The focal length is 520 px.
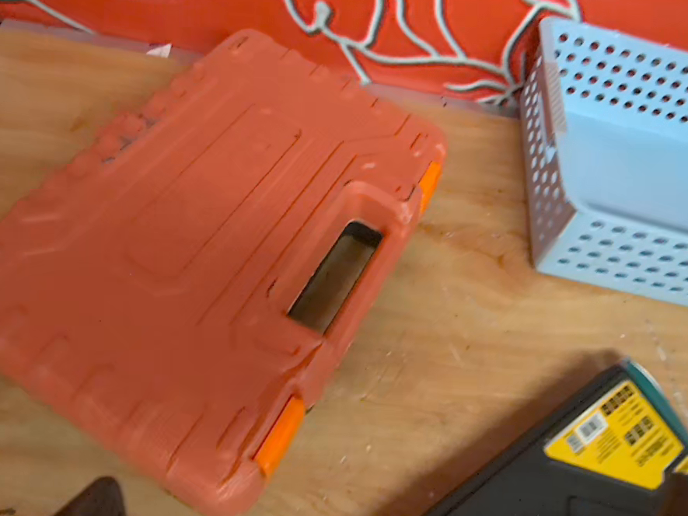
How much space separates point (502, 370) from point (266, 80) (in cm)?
24.4

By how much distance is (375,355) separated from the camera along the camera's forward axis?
339 millimetres

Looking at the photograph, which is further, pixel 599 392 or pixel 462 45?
pixel 462 45

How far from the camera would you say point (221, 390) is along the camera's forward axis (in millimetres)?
258

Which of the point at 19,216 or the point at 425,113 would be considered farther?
the point at 425,113

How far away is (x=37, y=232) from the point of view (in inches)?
11.23

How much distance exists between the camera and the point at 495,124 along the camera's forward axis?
452 mm

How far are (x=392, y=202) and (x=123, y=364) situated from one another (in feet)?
0.557

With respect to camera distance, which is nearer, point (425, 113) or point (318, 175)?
point (318, 175)

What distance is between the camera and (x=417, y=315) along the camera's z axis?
0.356 metres

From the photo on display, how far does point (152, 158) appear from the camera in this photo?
31.7 cm

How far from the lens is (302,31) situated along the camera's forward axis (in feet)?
1.405

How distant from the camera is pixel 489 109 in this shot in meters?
0.477

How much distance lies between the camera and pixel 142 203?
0.301 meters

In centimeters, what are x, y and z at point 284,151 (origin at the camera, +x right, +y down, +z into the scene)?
(-3.7, -6.5, 33.3)

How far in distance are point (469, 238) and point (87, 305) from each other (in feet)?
0.836

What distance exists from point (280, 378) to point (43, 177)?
0.227 meters

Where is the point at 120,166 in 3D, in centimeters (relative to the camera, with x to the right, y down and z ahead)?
(-12.8, -5.1, 31.2)

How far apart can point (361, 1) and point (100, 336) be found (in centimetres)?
29.9

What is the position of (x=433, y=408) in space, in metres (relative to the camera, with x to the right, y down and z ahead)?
(0.057, 0.085, 0.328)

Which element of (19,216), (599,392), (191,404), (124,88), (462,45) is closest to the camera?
(191,404)

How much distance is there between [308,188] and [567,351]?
208 mm

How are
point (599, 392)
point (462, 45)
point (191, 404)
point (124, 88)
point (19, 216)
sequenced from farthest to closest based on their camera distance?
1. point (462, 45)
2. point (124, 88)
3. point (599, 392)
4. point (19, 216)
5. point (191, 404)
